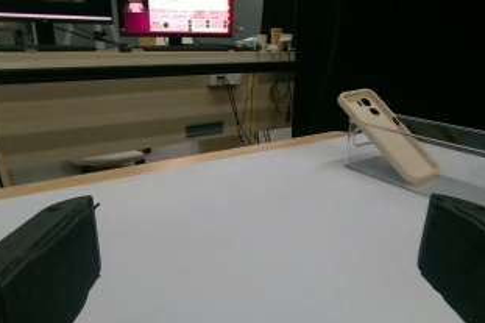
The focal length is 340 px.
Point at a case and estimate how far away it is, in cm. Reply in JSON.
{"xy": [390, 133], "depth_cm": 48.7}
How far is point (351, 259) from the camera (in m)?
0.297
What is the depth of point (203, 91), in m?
1.606
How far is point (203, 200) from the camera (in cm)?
40.9
